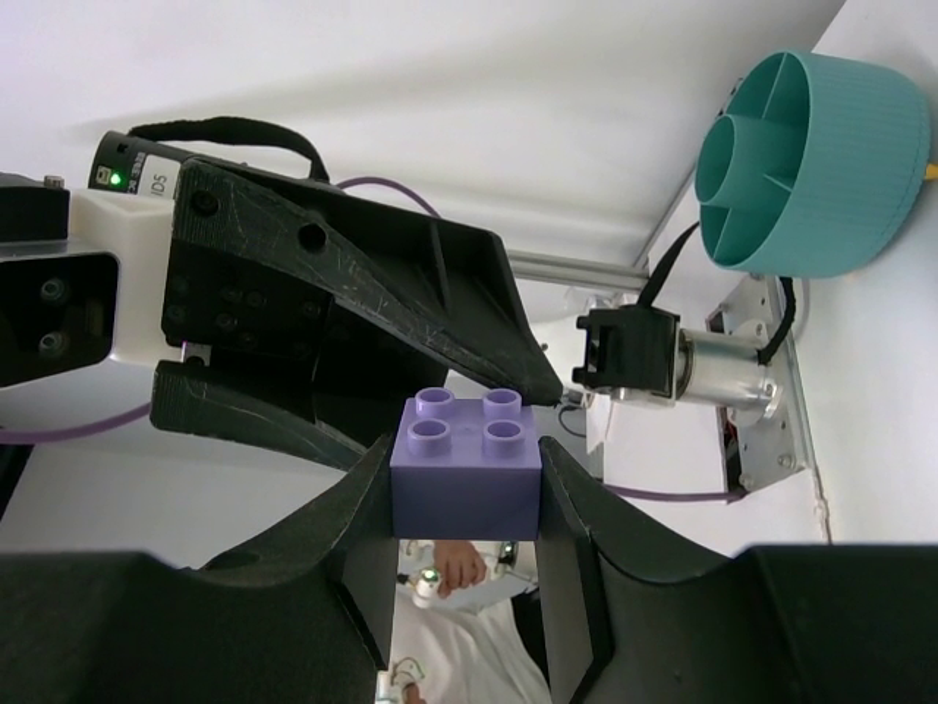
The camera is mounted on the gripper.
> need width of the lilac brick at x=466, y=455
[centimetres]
A grasp on the lilac brick at x=466, y=455 requires a jaw opening of about 3.1 cm.
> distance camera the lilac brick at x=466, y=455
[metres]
Along the camera's viewing axis, the lilac brick at x=466, y=455 is 0.119 m out.
